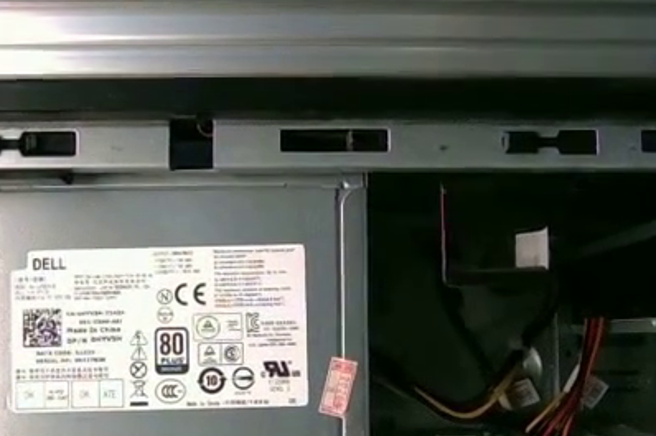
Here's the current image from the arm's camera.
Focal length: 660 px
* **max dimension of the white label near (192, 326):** 8 cm.
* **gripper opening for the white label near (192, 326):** 4 cm.
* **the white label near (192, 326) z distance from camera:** 17 cm.
